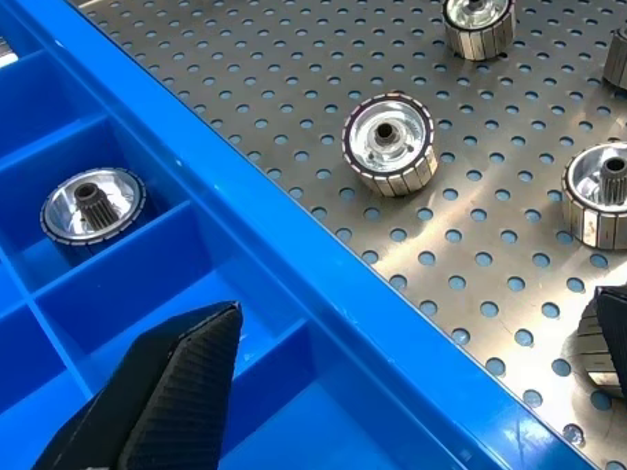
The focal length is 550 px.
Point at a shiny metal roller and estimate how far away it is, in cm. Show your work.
Location: (615, 184)
Edges: (616, 142), (616, 249)
Span in pixels = 249 − 142 = 107 px
Actual span ≈ 4.2 cm
Distance from the camera = focal length × actual span / span in pixels = 550 × 4.2 / 107 = 21.6 cm
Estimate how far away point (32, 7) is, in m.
0.197
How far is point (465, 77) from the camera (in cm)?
28.0
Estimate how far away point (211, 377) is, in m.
0.088
